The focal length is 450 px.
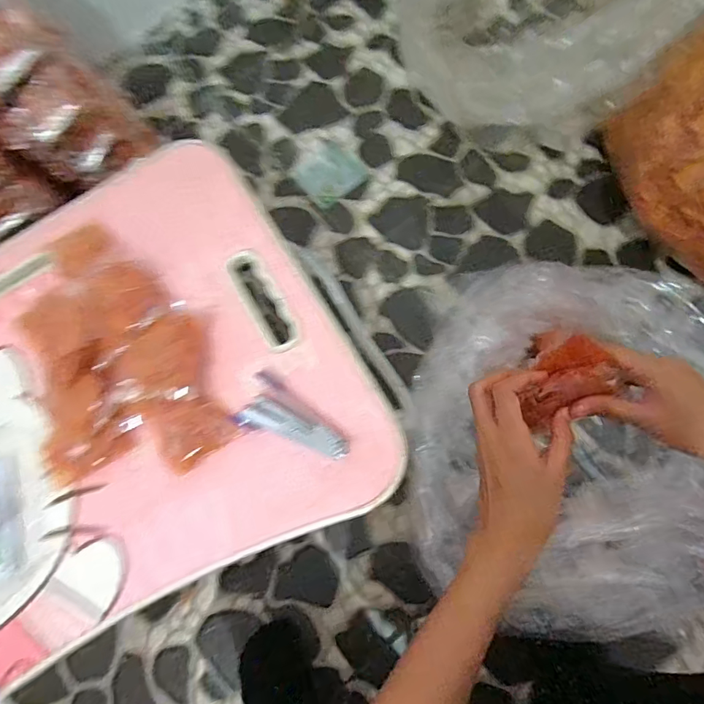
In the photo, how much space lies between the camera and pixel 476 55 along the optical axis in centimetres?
52.9

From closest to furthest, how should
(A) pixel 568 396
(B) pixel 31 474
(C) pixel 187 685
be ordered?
1. (A) pixel 568 396
2. (B) pixel 31 474
3. (C) pixel 187 685

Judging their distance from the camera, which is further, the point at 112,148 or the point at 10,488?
the point at 112,148

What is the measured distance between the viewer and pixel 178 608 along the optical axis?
0.568 metres

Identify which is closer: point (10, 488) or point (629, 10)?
point (10, 488)

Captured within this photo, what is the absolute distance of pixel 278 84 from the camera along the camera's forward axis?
742mm

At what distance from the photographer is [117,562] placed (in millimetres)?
360

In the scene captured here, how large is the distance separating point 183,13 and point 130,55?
0.387ft

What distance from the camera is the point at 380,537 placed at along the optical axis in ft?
1.842

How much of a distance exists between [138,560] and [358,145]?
0.622 m

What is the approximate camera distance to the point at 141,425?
0.369m

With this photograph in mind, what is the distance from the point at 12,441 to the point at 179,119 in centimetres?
55.6

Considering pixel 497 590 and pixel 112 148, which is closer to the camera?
pixel 497 590

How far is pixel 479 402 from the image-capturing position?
0.353 m

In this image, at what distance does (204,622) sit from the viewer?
0.561 meters

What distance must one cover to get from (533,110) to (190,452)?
0.523 metres

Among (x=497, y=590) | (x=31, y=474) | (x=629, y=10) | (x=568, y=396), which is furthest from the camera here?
(x=629, y=10)

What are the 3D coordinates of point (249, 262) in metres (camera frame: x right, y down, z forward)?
(-0.092, -0.081, 0.408)

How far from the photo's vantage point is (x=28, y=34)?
0.467m

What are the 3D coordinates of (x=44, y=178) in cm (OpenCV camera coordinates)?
(-37.9, -21.4, 56.1)

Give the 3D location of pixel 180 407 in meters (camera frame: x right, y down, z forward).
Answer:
(-0.135, 0.044, 0.359)

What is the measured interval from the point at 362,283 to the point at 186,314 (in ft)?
1.042

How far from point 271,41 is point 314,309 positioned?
61.3cm
